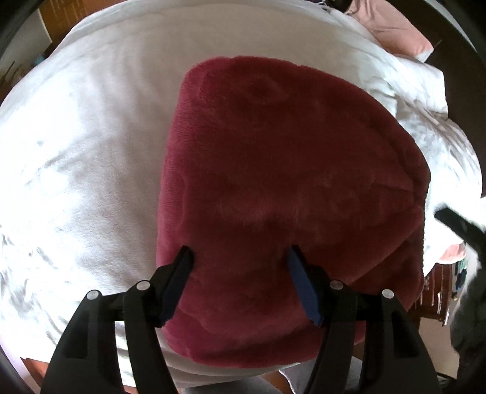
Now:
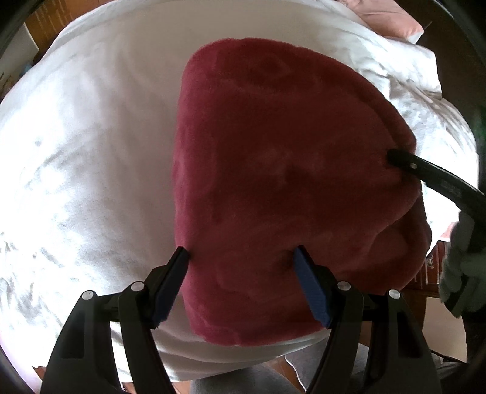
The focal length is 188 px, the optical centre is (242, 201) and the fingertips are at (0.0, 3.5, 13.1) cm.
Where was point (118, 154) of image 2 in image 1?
[117, 165]
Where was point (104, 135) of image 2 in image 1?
[104, 144]
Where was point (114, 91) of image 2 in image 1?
[117, 98]
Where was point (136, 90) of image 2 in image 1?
[140, 99]
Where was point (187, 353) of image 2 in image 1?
[174, 363]
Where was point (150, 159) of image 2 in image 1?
[148, 175]
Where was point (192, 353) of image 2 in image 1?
[179, 364]
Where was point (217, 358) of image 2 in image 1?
[205, 370]
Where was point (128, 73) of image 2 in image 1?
[133, 80]
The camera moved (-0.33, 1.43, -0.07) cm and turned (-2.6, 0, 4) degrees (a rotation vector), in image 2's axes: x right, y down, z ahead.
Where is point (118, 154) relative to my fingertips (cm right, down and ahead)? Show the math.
Match in image 1: (117, 165)
Lens distortion: too large to triangulate
Depth ≈ 17.4 cm
Right of the camera ≈ -14.0 cm
Down from the camera ≈ -5.3 cm
From the fingertips = (right, down, depth) − fingertips = (-14.0, -5.3, 17.4) − (0.0, 3.5, 13.1) = (-14.0, -8.8, 4.3) cm
Would the fingertips close on that exact spot? no
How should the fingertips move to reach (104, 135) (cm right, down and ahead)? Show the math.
Match in image 1: (104, 144)
Lens distortion: too large to triangulate
Depth ≈ 17.2 cm
Right of the camera ≈ -16.8 cm
Down from the camera ≈ -7.9 cm
From the fingertips = (right, down, depth) − fingertips = (-16.8, -7.9, 17.2) − (0.0, 3.5, 13.1) = (-16.8, -11.4, 4.1) cm
Would the fingertips close on that exact spot? no
